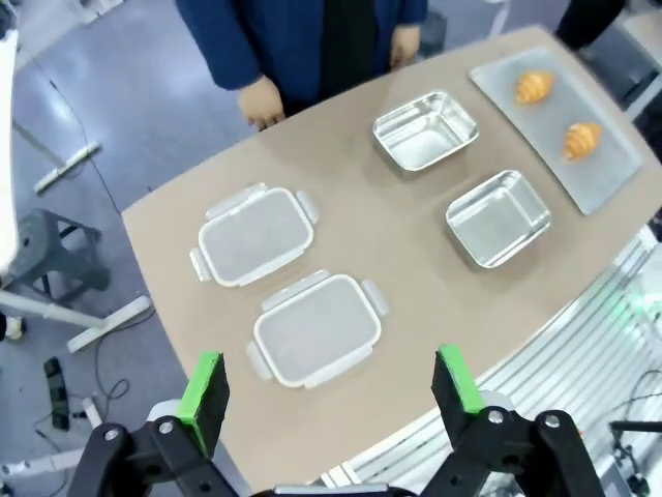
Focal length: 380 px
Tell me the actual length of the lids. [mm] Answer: The overall length of the lids works out to 236 millimeters.
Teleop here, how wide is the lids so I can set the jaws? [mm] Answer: The width of the lids is 160 millimeters.
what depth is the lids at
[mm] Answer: Seen from the camera, the lids lies at a depth of 598 millimeters.
